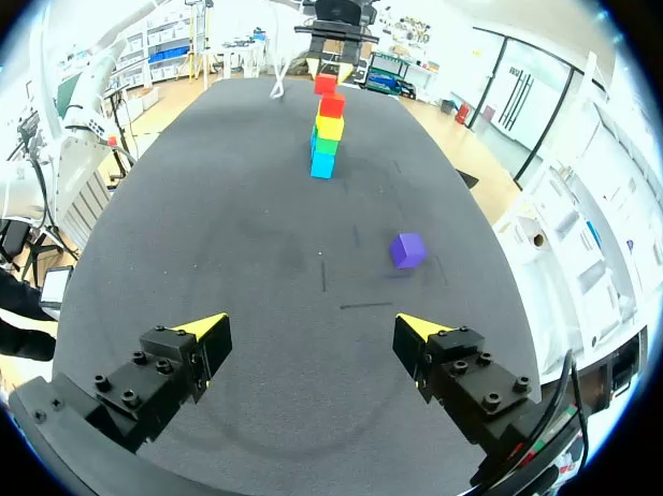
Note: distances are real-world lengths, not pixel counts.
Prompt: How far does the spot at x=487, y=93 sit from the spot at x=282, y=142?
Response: around 462.2 cm

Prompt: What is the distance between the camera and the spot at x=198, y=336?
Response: around 7.0 cm

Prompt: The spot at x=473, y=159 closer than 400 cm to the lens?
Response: yes

